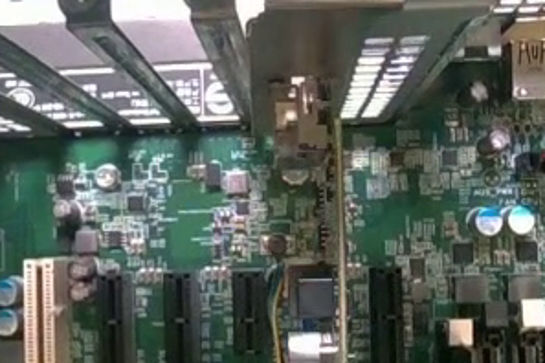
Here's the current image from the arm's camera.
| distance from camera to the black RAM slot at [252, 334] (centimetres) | 21 |
